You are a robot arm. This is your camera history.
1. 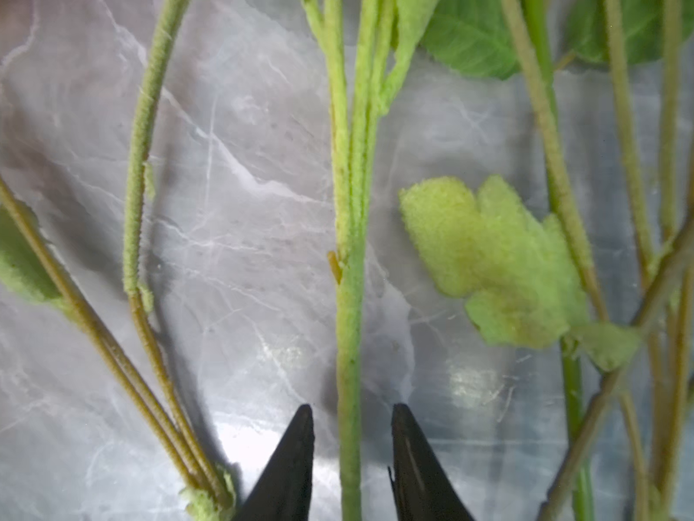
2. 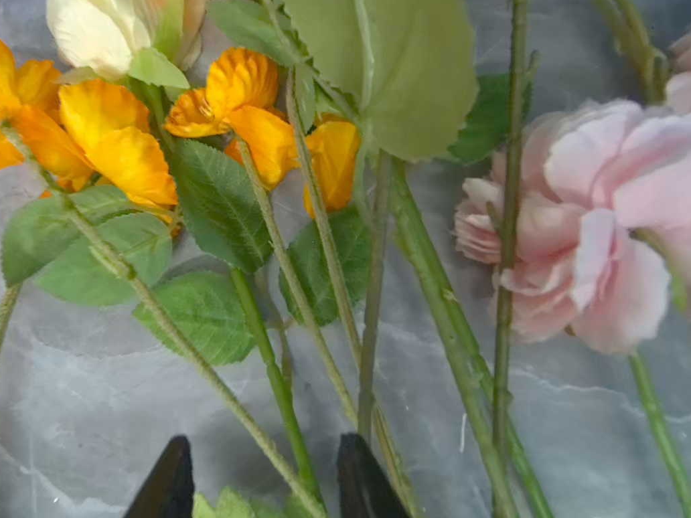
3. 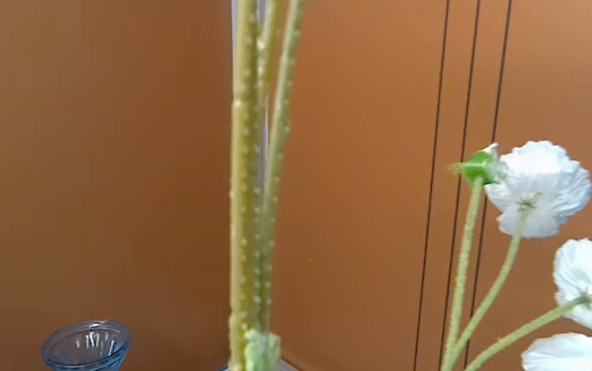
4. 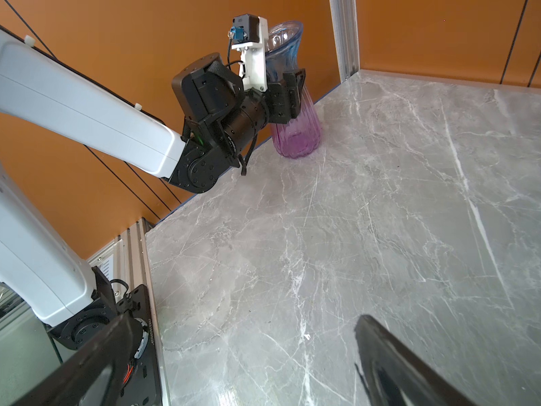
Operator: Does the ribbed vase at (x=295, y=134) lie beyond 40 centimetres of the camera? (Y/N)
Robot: Y
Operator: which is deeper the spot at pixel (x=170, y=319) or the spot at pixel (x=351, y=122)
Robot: The spot at pixel (x=351, y=122)
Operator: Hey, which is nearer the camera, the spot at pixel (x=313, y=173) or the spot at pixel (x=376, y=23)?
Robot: The spot at pixel (x=313, y=173)
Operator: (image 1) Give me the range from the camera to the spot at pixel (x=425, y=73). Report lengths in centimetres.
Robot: 10.2 centimetres
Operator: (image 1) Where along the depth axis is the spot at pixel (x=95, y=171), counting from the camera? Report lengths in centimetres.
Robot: 11.4 centimetres
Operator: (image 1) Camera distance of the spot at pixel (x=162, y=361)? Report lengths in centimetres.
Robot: 11.1 centimetres
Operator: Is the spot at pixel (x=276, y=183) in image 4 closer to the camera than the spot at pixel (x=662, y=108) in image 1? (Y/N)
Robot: N
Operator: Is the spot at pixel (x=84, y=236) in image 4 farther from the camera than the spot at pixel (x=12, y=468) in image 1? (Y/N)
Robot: Y
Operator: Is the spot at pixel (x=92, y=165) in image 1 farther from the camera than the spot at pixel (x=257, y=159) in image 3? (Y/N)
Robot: Y
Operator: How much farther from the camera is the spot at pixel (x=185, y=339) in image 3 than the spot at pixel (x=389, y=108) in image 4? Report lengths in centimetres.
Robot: 36.5 centimetres
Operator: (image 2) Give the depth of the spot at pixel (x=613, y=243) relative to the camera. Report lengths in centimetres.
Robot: 13.2 centimetres
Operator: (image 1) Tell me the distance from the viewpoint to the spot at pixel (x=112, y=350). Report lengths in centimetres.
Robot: 10.4 centimetres
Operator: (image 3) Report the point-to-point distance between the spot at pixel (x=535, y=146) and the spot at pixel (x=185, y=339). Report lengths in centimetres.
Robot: 70.9 centimetres
